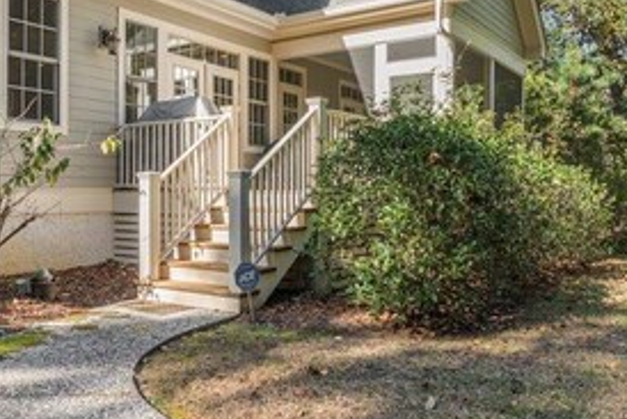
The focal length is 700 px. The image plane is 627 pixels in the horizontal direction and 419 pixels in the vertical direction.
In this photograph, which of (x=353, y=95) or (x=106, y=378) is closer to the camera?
(x=106, y=378)

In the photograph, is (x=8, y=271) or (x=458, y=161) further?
(x=8, y=271)

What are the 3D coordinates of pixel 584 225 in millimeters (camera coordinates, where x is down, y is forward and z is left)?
(183, 9148, -3242)

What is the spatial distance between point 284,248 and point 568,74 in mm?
7477

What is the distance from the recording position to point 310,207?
24.7ft

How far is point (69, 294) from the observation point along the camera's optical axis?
7182 millimetres

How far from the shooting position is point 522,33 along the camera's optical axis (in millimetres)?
15278

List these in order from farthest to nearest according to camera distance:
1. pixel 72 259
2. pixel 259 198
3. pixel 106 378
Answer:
pixel 72 259 > pixel 259 198 > pixel 106 378

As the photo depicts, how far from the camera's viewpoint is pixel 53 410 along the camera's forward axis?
12.2ft

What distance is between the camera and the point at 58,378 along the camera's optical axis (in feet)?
14.1

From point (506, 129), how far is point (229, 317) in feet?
15.4

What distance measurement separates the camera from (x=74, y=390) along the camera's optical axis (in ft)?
13.4

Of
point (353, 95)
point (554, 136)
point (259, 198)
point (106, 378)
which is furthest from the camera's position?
point (353, 95)

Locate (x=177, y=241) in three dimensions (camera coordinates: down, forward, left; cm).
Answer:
(34, 733, 147)

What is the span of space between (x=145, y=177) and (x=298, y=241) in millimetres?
1701

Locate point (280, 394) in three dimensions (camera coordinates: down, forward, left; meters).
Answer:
(1.08, 4.16, 0.21)

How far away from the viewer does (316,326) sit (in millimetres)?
6048

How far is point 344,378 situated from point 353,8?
763 centimetres

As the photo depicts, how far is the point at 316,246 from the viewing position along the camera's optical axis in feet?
21.9

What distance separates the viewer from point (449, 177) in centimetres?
588

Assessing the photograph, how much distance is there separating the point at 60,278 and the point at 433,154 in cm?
460

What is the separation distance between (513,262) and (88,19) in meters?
5.87

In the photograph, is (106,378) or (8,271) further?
(8,271)
